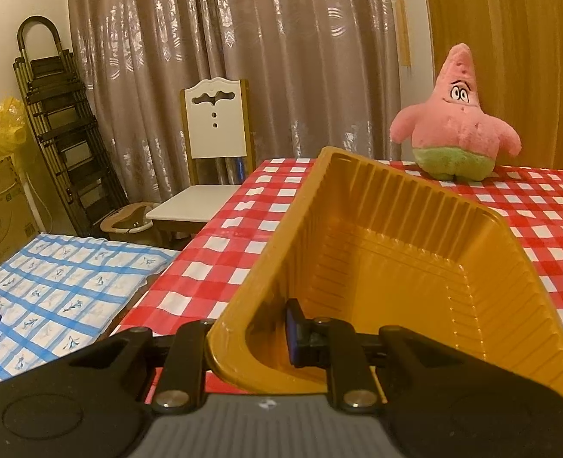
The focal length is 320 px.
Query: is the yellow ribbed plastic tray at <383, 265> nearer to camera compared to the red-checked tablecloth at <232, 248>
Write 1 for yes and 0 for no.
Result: 1
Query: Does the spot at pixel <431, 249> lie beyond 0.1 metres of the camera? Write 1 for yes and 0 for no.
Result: 1
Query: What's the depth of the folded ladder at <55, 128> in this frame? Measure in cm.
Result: The distance from the camera to the folded ladder at <55, 128> is 154.4 centimetres.
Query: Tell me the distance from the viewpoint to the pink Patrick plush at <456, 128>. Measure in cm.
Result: From where the picture was taken, the pink Patrick plush at <456, 128> is about 44.9 centimetres away.
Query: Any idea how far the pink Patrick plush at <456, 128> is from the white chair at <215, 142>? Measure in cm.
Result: The direct distance between the pink Patrick plush at <456, 128> and the white chair at <215, 142> works out to 128.2 centimetres.
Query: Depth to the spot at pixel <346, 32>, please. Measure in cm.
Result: In camera coordinates, the spot at pixel <346, 32> has a depth of 120.8 centimetres.
